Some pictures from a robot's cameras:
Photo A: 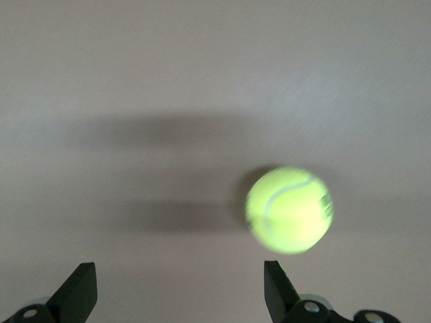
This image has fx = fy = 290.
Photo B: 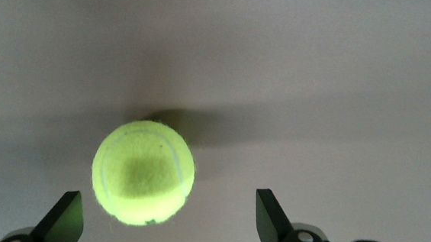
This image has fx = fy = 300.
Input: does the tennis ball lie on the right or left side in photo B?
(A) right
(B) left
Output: (B)
